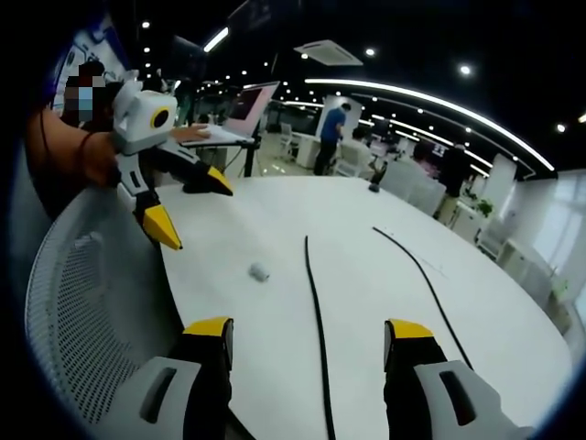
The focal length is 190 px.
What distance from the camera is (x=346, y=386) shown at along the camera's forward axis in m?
0.18

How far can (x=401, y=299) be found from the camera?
338 millimetres

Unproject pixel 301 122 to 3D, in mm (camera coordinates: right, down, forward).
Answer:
(-10, -3242, 5305)

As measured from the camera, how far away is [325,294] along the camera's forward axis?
31.3cm

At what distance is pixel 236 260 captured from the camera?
0.33 meters

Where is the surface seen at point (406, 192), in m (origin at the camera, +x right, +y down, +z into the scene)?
(0.722, -0.247, 1.196)

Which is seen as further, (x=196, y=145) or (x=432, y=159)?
(x=432, y=159)

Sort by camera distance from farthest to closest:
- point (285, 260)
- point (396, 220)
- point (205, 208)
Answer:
point (396, 220) > point (205, 208) > point (285, 260)

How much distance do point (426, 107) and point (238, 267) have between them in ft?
18.53

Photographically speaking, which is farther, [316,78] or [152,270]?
[316,78]

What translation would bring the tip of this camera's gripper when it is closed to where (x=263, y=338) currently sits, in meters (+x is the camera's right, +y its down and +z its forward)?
(-0.054, 0.080, 0.092)

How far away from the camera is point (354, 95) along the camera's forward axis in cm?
467.9

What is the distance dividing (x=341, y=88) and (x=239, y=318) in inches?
244.35

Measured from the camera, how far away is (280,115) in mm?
5185

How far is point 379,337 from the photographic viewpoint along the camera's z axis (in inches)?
9.88

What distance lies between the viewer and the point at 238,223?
434 mm

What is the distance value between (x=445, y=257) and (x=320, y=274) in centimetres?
53.2

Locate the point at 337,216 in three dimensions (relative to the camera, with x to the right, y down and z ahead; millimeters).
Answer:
(111, -37, 604)

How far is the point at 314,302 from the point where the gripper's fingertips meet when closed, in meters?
0.18

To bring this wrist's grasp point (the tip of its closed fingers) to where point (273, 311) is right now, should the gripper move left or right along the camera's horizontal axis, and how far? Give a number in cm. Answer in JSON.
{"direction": "left", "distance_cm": 4.5}

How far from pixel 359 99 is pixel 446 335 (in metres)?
6.21

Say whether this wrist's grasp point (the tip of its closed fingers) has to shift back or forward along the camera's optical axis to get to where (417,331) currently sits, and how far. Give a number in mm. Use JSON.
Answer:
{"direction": "back", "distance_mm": 48}

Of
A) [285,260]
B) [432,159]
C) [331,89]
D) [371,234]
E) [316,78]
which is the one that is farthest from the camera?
[331,89]

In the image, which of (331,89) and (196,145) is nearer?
(196,145)

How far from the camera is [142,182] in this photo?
5.74 inches

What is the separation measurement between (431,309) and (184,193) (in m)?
0.70

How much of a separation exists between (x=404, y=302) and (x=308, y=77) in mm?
5744
